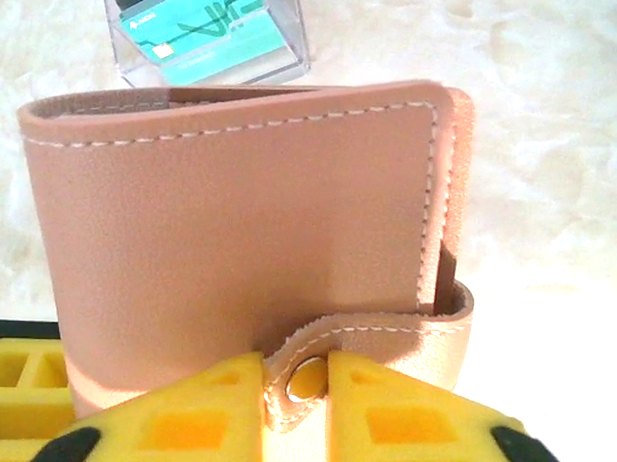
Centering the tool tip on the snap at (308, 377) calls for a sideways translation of 0.002m right.
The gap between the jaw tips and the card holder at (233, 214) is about 0.037m.
